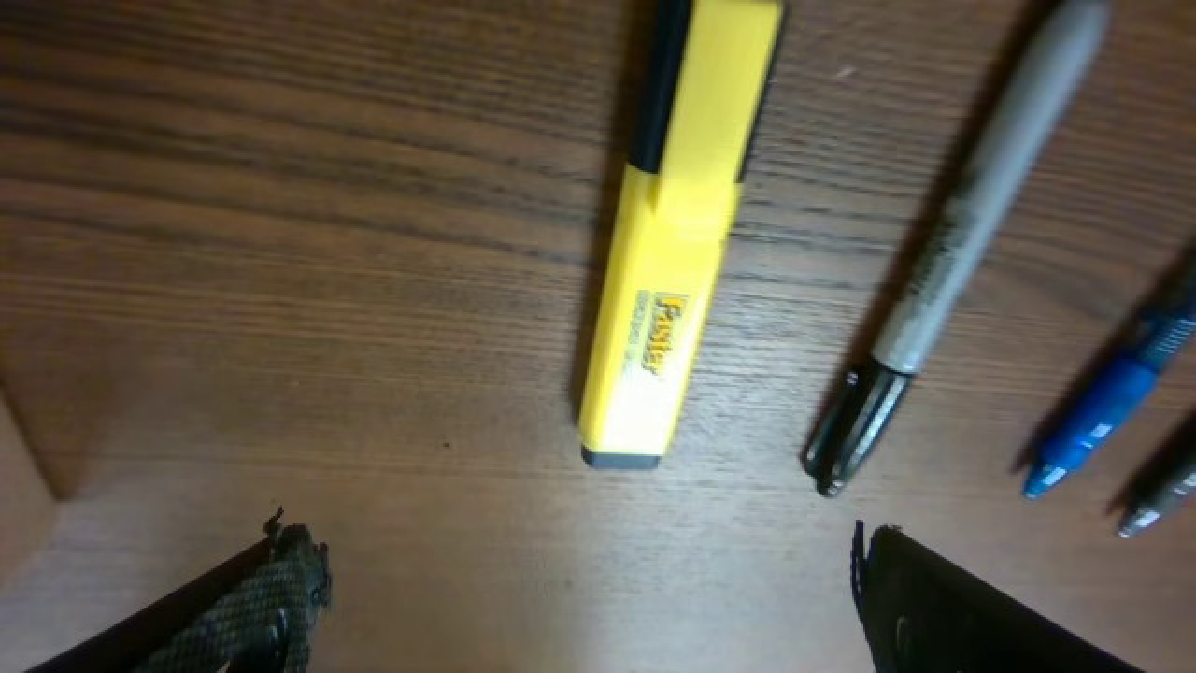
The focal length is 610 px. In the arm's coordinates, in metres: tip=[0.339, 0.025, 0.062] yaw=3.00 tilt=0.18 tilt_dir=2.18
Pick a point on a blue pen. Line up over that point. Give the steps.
Blue pen: pixel (1124, 384)
Spot straight below the gripper: (559, 323)
Gap right in the image ~ 0.164 m
Gap up in the image ~ -0.024 m
Image right, in the arm's axes = (cos(yaw), sin(yaw)) = (cos(3.00), sin(3.00)) = (-0.990, 0.141)
Image up, in the arm's axes = (-sin(yaw), cos(yaw)) = (-0.141, -0.990)
Move = gap right * image right + gap up * image up = 0.164 * (-0.990, 0.141) + (-0.024) * (-0.141, -0.990) = (-0.159, 0.047) m
New position = tip + move = (0.339, 0.025) + (-0.159, 0.047) = (0.180, 0.072) m
Distance to move = sqrt((-0.159)**2 + 0.047**2) = 0.166 m
Already lined up (within 0.02 m)? 0.166 >= 0.02, so no
